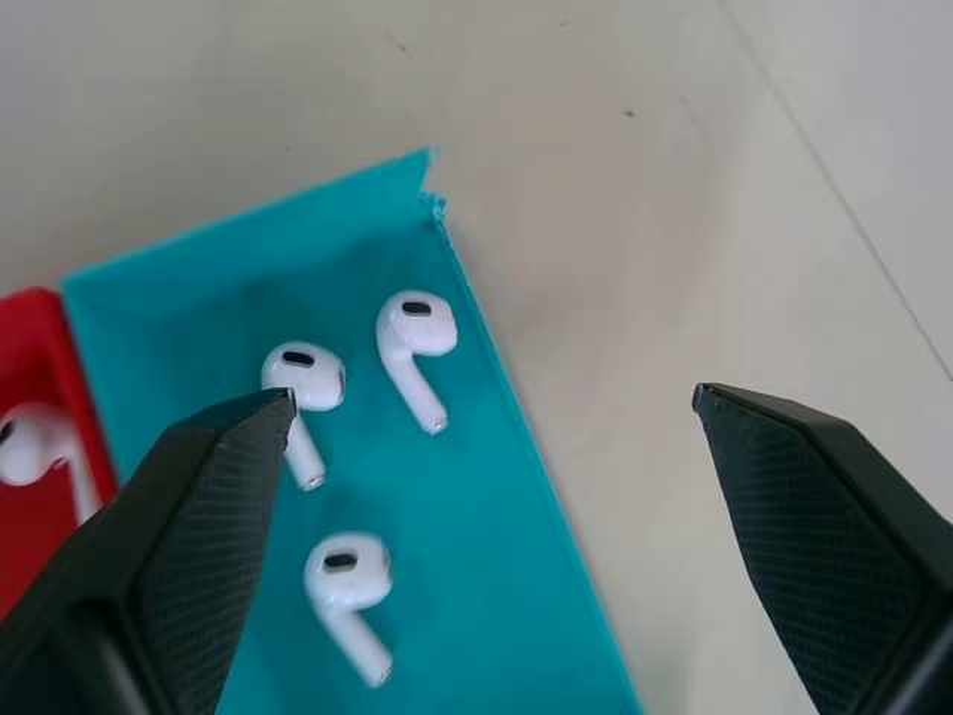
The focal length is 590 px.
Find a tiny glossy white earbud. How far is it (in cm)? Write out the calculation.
Pixel: (414, 321)
Opposite edges: (416, 291), (416, 420)
Apparent span = 420 − 291 = 129 px
Actual span ≈ 3.5 cm
Distance = focal length × actual span ÷ apparent span = 590 × 3.5 ÷ 129 = 16.0 cm
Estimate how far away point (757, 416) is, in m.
0.08
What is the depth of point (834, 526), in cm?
6.6
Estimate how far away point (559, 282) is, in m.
0.16
